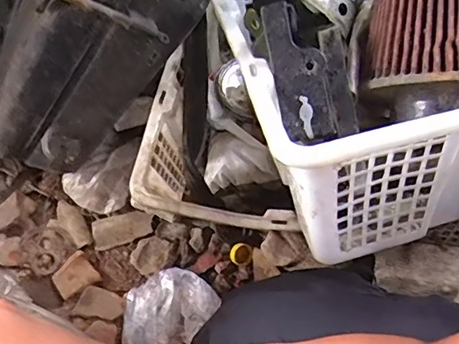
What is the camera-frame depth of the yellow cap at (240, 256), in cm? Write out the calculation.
Opposite edges: (240, 243), (240, 266)
True size across the line of sight ~ 3.3 cm
Size in pixels = 266 - 243 = 23 px
Focal length ~ 500 px
Depth = focal length * true size / size in pixels = 500 * 3.3 / 23 = 71.7 cm
